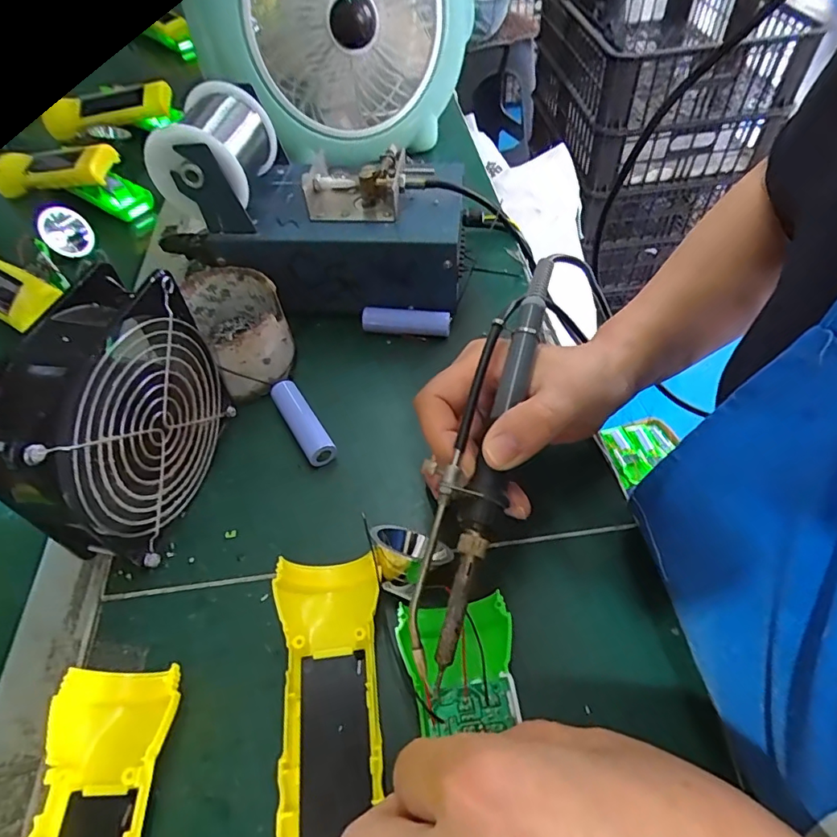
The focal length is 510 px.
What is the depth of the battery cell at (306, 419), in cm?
33.4
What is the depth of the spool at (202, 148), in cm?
34.6
